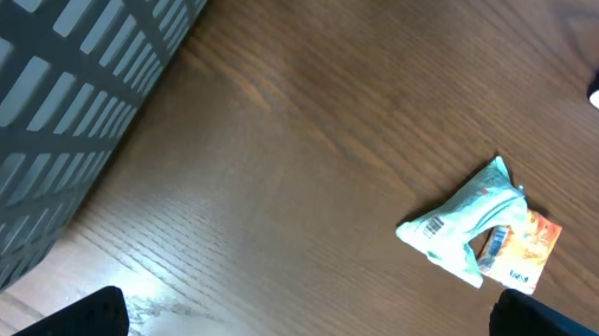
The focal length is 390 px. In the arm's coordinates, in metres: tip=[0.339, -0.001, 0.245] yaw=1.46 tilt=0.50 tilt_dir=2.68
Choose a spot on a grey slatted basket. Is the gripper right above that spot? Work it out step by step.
Grey slatted basket: at (32, 108)
Where the gripper would land: (252, 214)
Offset right in the picture ≈ -0.093 m
Offset up in the picture ≈ 0.057 m
Picture right, in the arm's axes = (cos(yaw), sin(yaw)) = (cos(1.46), sin(1.46)) = (0.111, 0.994)
Picture up, in the arm's axes = (-sin(yaw), cos(yaw)) = (-0.994, 0.111)
Move = offset right × picture right + offset up × picture up = -0.093 × (0.111, 0.994) + 0.057 × (-0.994, 0.111) = (-0.067, -0.086) m
New position = tip + move = (0.339, -0.001) + (-0.067, -0.086) = (0.272, -0.087) m
Length of the move = √((-0.067)² + (-0.086)²) = 0.109 m
Lined up (within 0.02 m)? 0.109 ≥ 0.02, so no
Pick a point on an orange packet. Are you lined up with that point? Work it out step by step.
Orange packet: at (515, 252)
Where the gripper would land: (252, 214)
Offset right in the picture ≈ 0.241 m
Offset up in the picture ≈ -0.035 m
Picture right, in the arm's axes = (cos(yaw), sin(yaw)) = (cos(1.46), sin(1.46)) = (0.111, 0.994)
Picture up, in the arm's axes = (-sin(yaw), cos(yaw)) = (-0.994, 0.111)
Move = offset right × picture right + offset up × picture up = 0.241 × (0.111, 0.994) + (-0.035) × (-0.994, 0.111) = (0.062, 0.236) m
New position = tip + move = (0.339, -0.001) + (0.062, 0.236) = (0.401, 0.235) m
Length of the move = √(0.062² + 0.236²) = 0.244 m
Lined up (within 0.02 m)? 0.244 ≥ 0.02, so no
